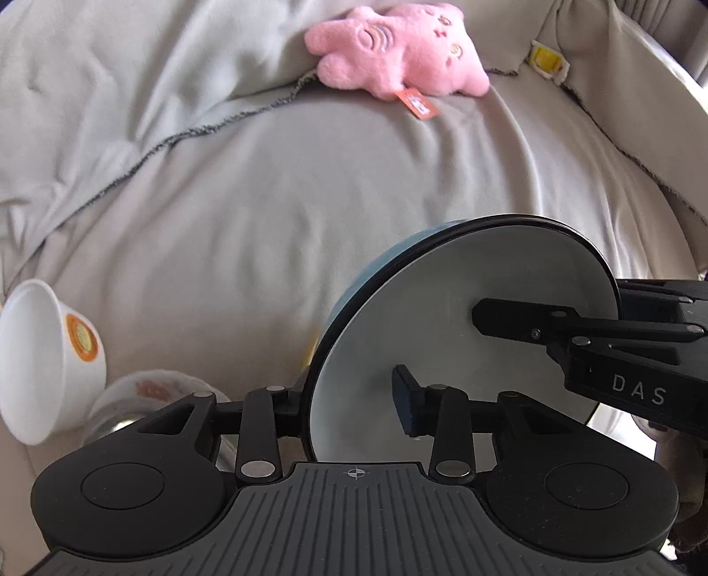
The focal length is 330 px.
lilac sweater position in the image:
Not in this picture.
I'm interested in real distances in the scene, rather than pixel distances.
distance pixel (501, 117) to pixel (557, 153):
95 mm.
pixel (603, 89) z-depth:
383 mm.
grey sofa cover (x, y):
(310, 200)
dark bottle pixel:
No dark bottle in this image.
